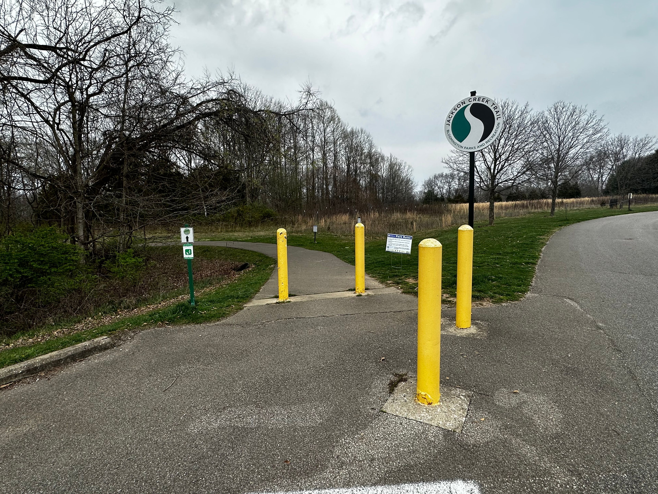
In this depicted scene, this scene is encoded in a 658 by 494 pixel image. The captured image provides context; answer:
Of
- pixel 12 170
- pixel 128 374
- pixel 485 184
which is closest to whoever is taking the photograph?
pixel 128 374

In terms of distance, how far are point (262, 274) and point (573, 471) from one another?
8.14 metres

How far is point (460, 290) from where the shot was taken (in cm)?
404

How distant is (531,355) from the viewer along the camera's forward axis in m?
3.41

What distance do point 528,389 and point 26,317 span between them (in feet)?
29.0

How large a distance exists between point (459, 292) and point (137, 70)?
917cm

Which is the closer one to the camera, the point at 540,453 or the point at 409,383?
the point at 540,453

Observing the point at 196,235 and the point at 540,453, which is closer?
the point at 540,453

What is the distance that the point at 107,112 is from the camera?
887 cm

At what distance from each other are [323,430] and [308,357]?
1215mm

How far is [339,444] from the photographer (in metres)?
2.22

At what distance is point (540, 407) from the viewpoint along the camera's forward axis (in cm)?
254

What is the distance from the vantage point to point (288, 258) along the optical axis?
1177cm

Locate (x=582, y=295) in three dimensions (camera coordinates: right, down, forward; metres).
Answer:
(4.03, 0.78, 5.41)

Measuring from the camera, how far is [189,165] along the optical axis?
32.2 feet

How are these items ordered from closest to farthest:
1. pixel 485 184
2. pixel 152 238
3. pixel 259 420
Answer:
pixel 259 420 → pixel 152 238 → pixel 485 184

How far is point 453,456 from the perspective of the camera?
2.07 metres

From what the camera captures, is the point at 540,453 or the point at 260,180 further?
the point at 260,180

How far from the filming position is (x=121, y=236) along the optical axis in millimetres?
10180

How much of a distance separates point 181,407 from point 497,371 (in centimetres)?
275

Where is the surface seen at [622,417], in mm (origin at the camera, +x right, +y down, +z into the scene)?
(2058, 1197, 2387)

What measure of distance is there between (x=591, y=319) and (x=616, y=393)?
204 centimetres

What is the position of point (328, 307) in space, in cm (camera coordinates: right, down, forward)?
(-1, 96, 539)
